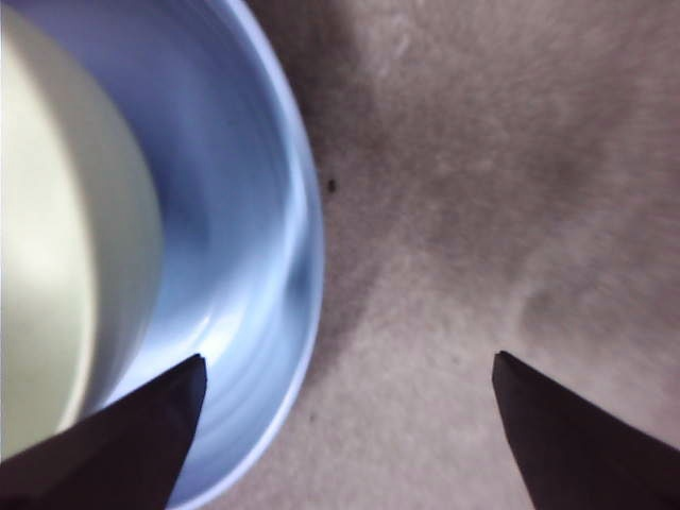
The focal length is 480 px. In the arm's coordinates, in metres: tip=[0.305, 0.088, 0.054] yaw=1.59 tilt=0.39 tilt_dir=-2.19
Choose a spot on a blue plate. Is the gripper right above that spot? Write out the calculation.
Blue plate: at (189, 69)
Where the gripper would land: (380, 334)
Error right in the picture ≈ -0.059 m
Error up in the picture ≈ 0.081 m
Picture right, in the arm's axes = (cos(yaw), sin(yaw)) = (cos(1.59), sin(1.59)) = (-0.019, 1.000)
Picture up, in the arm's axes = (-sin(yaw), cos(yaw)) = (-1.000, -0.019)
Move = error right × picture right + error up × picture up = -0.059 × (-0.019, 1.000) + 0.081 × (-1.000, -0.019) = (-0.080, -0.061) m
Goal = tip + move = (0.305, 0.088) + (-0.080, -0.061) = (0.225, 0.027) m
Length of the move = √((-0.080)² + (-0.061)²) = 0.101 m
Lined up (within 0.02 m)? 0.101 ≥ 0.02, so no
